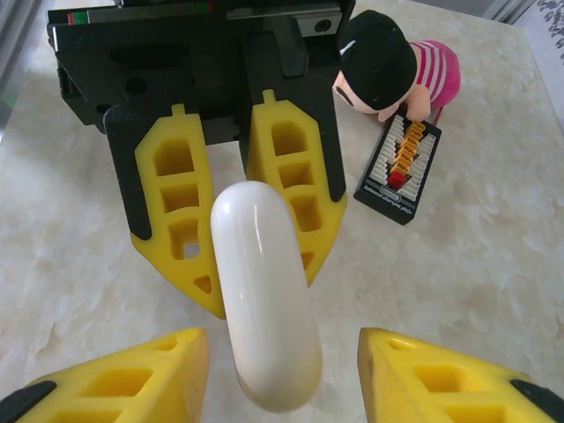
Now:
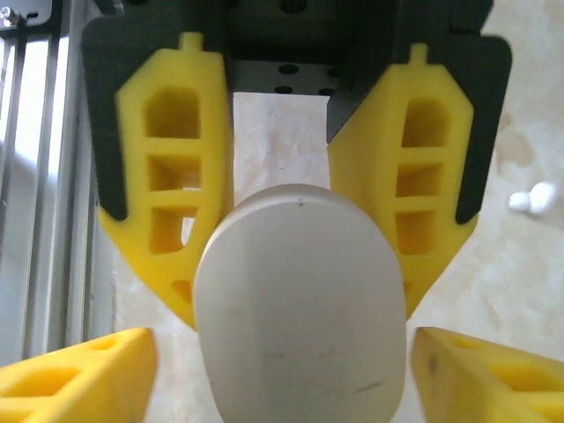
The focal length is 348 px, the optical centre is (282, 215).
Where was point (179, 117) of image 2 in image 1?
moved
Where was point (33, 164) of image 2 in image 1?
out of view
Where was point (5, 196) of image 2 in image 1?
out of view
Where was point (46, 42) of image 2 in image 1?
out of view
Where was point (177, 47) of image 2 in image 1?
moved
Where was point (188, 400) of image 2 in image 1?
out of view
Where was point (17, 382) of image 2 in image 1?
on the gripper
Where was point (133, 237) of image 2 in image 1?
moved
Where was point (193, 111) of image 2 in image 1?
moved
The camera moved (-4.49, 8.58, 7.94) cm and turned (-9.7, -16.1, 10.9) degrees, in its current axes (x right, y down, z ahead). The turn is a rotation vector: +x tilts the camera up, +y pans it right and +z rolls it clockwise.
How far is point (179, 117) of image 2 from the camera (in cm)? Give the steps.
In image 1: it moved, so can't triangulate
Depth ≈ 7.5 cm
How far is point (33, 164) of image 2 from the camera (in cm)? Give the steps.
In image 1: out of view, so can't triangulate
Depth ≈ 26.0 cm
